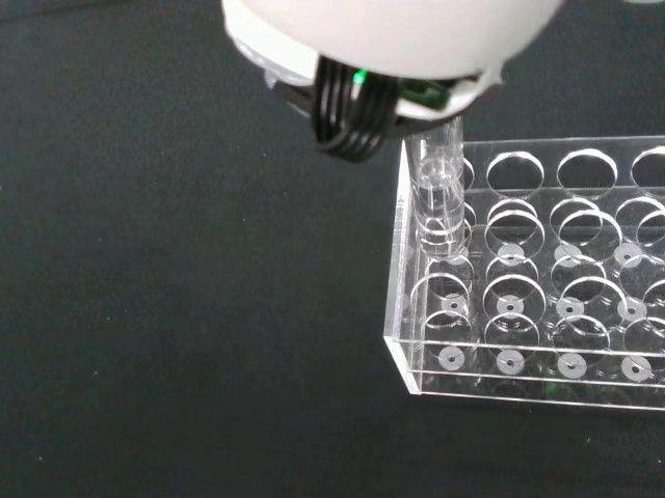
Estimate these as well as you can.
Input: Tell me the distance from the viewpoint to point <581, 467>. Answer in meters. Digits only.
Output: 0.244
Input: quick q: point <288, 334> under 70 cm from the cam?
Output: yes
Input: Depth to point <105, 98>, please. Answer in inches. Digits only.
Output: 15.3
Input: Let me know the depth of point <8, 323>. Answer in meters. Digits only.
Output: 0.333
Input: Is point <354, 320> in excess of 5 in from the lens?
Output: yes
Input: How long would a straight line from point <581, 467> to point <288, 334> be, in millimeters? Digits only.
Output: 133
